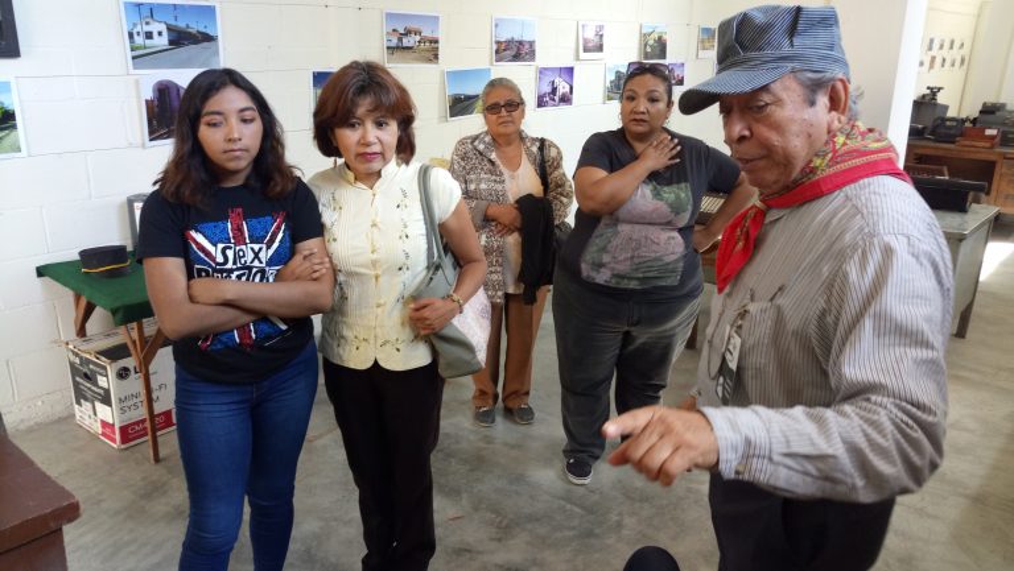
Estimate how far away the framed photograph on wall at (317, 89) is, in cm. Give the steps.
Endpoints: (333, 71), (313, 105)
Physical span ~ 20.3 cm
Apparent span = sqrt((333 - 313)**2 + (105 - 71)**2) = 39 px
Focal length ~ 710 px
Depth = focal length * physical span / apparent span = 710 * 20.3 / 39 = 369.6 cm
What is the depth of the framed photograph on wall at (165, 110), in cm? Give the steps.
Endpoints: (168, 70), (168, 142)
Physical span ~ 32.2 cm
Apparent span = 142 - 70 = 72 px
Depth = focal length * physical span / apparent span = 710 * 32.2 / 72 = 317.5 cm
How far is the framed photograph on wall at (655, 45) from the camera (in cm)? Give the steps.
Endpoints: (653, 24), (653, 61)
Physical span ~ 30.6 cm
Apparent span = 61 - 24 = 37 px
Depth = focal length * physical span / apparent span = 710 * 30.6 / 37 = 587.2 cm
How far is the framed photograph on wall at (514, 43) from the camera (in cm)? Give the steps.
Endpoints: (514, 17), (514, 63)
Physical span ~ 30.0 cm
Apparent span = 63 - 17 = 46 px
Depth = focal length * physical span / apparent span = 710 * 30.0 / 46 = 463.0 cm
